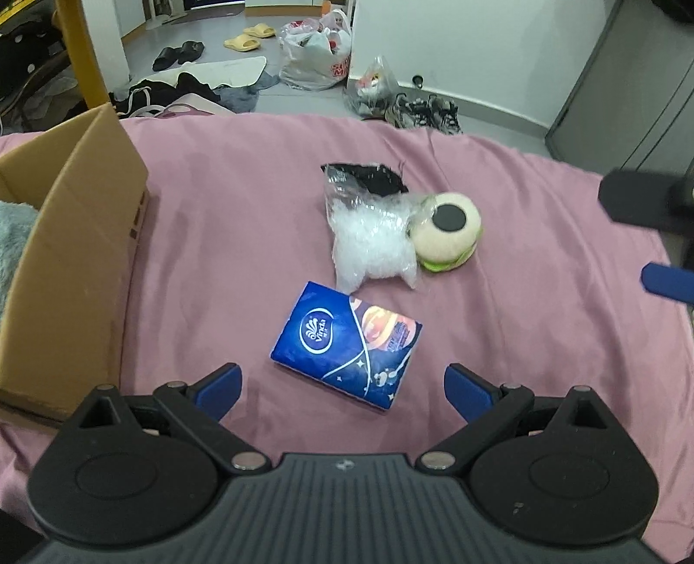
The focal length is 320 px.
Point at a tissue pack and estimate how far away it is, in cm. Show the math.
Location: (347, 345)
Edges: (289, 317), (406, 369)
Span in pixels = √((406 - 289)² + (369 - 317)²) = 128 px
Actual span ≈ 6.8 cm
Depth = focal length × actual span / span in pixels = 320 × 6.8 / 128 = 17.0 cm
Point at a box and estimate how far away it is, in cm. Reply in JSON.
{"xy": [78, 243], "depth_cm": 12.6}
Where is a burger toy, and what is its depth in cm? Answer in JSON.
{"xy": [447, 232], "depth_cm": 20.4}
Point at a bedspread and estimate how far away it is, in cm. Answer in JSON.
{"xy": [499, 326], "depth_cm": 19.7}
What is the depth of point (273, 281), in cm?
20.5
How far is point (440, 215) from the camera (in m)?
0.208
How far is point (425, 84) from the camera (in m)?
1.039
